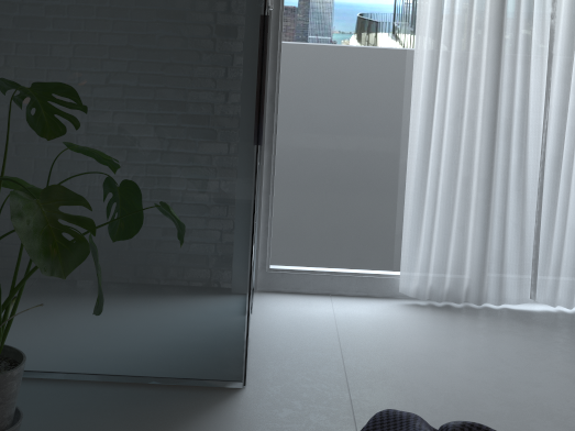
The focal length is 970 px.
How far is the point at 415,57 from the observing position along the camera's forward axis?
4300 mm

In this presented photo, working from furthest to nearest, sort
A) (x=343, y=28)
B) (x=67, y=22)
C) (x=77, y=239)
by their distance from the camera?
(x=343, y=28) > (x=67, y=22) > (x=77, y=239)

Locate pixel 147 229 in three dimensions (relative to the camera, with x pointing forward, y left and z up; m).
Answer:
(3.29, 0.47, -0.04)

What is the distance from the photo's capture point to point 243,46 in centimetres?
318

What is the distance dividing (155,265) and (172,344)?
0.28m

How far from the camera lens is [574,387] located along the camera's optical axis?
3.58 metres

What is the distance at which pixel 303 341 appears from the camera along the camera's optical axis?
392 cm

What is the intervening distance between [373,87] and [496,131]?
59cm

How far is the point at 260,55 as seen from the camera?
3253 millimetres

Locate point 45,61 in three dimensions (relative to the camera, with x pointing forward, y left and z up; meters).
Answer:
(3.18, 0.80, 0.51)

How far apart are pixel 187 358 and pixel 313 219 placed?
4.47ft

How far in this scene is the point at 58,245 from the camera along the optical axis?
2272 mm

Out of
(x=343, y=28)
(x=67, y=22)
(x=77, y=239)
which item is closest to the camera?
(x=77, y=239)

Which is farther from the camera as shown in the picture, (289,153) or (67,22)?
(289,153)

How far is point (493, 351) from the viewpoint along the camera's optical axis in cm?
392

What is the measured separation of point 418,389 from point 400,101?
1.50 m

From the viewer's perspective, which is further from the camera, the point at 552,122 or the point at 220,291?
the point at 552,122

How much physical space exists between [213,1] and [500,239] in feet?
6.43

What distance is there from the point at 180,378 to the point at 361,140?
62.7 inches

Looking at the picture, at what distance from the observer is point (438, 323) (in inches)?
167

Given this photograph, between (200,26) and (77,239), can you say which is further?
(200,26)

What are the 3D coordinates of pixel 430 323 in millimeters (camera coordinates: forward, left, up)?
(4237, -611, -458)

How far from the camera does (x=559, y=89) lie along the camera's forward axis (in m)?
4.36
